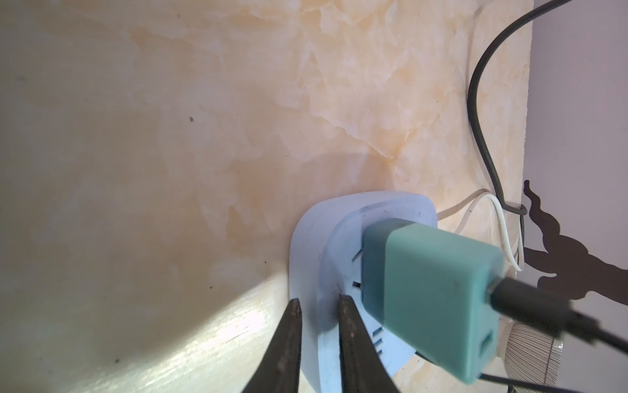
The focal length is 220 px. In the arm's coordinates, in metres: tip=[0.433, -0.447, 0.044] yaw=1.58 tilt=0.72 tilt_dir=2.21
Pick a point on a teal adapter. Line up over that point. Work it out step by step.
Teal adapter: at (430, 272)
Going straight down, the gripper lands at: (315, 313)
Error right in the image ≈ 0.022 m
Error up in the image ≈ 0.025 m
Image right, in the arm's axes = (cos(yaw), sin(yaw)) = (cos(1.58), sin(1.58)) = (-0.009, 1.000)
Image up, in the arm's axes = (-sin(yaw), cos(yaw)) = (-1.000, -0.009)
Move = error right × image right + error up × image up = 0.022 × (-0.009, 1.000) + 0.025 × (-1.000, -0.009) = (-0.025, 0.022) m
Goal = tip + move = (0.433, -0.447) + (-0.025, 0.022) = (0.408, -0.425) m
Distance to move = √((-0.025)² + 0.022²) = 0.033 m
Lined up to begin with (within 0.02 m)? 0.033 ≥ 0.02, so no
